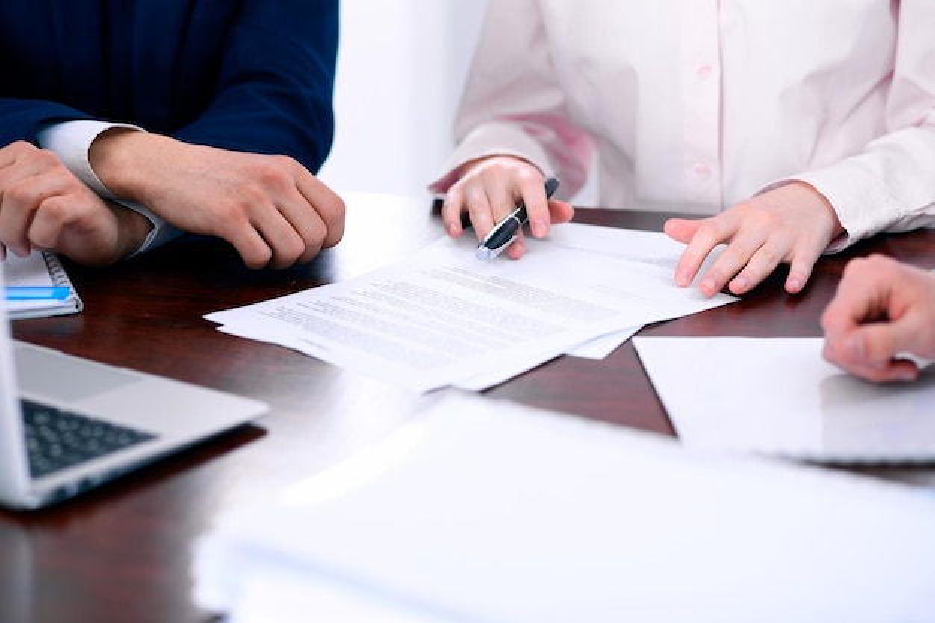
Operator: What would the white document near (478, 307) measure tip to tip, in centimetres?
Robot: 29.9
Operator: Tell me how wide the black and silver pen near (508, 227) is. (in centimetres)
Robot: 1.4
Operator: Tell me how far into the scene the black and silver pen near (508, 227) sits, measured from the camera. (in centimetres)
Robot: 105.7
